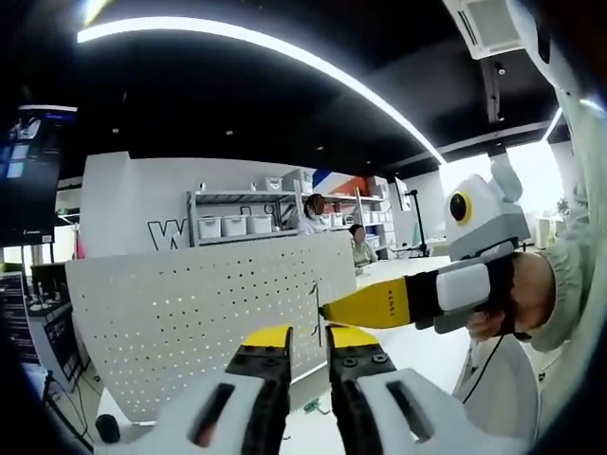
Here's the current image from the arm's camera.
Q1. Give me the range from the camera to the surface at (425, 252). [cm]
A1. Approximately 196.3 centimetres.

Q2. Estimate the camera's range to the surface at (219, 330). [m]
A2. Approximately 0.323 metres.

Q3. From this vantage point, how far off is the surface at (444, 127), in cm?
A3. Approximately 297.8 centimetres.

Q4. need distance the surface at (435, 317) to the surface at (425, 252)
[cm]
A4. Approximately 227.1 centimetres.

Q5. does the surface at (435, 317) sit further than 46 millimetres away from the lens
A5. Yes.

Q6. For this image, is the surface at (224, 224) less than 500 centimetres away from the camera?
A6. Yes.

